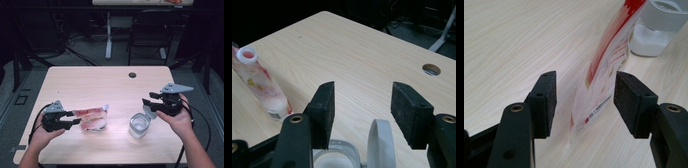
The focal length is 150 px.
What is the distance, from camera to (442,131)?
59 millimetres

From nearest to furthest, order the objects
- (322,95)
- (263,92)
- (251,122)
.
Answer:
1. (322,95)
2. (263,92)
3. (251,122)

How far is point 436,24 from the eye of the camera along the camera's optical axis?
169.7cm

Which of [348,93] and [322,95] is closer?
[322,95]

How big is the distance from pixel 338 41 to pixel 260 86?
0.345 m

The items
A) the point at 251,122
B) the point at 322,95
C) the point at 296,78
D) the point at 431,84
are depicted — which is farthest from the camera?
the point at 296,78

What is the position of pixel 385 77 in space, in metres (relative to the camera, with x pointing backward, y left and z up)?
(-0.410, -0.112, 0.018)

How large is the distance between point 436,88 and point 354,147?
29.2cm

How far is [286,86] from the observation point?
40.9 cm

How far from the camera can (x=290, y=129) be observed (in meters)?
0.062

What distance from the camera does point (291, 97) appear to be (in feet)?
1.266

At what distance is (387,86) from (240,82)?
399 millimetres

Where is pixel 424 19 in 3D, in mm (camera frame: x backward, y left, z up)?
(-1767, -969, 768)

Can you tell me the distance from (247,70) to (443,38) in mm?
1709

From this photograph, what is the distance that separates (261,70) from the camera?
0.220 m

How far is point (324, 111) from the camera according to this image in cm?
7.1

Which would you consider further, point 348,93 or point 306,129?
point 348,93

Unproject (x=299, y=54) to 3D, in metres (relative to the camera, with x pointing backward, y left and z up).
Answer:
(-0.497, 0.143, 0.094)

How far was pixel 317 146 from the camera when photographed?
0.078m

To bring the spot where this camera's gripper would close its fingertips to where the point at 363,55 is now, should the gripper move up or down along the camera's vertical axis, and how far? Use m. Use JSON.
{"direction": "up", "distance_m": 0.095}

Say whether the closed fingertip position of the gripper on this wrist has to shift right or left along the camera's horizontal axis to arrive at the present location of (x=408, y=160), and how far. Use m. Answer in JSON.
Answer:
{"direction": "right", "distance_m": 0.104}

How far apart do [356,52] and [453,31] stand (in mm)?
1686

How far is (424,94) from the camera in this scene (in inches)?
14.31

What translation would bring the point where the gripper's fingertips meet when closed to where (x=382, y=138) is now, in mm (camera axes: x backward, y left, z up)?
(-10, -18, -38)

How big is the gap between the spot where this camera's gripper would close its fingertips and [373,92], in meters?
0.273

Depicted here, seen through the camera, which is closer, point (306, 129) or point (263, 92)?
point (306, 129)

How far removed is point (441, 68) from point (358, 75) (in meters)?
0.237
